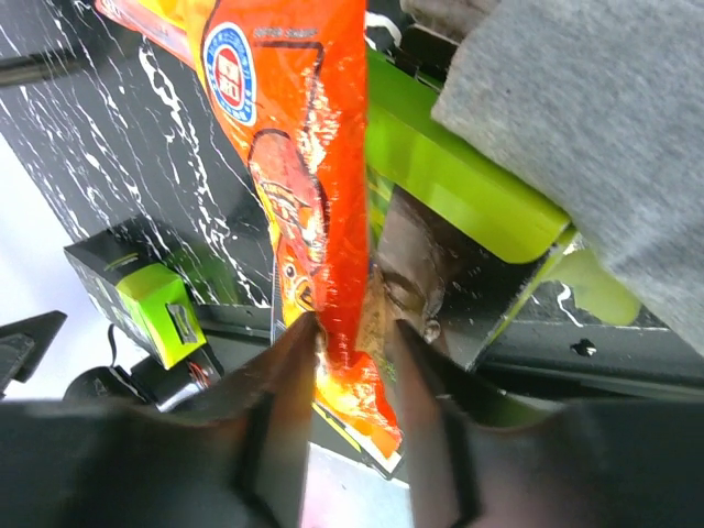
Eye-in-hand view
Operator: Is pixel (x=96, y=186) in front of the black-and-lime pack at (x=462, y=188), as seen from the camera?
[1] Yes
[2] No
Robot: [2] No
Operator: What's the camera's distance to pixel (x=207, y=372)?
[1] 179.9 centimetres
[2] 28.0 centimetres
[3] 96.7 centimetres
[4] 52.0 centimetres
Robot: [4] 52.0 centimetres
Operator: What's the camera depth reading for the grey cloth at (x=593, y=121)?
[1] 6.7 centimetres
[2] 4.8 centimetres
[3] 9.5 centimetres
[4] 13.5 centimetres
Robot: [3] 9.5 centimetres
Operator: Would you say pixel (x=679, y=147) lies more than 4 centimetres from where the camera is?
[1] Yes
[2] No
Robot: [1] Yes
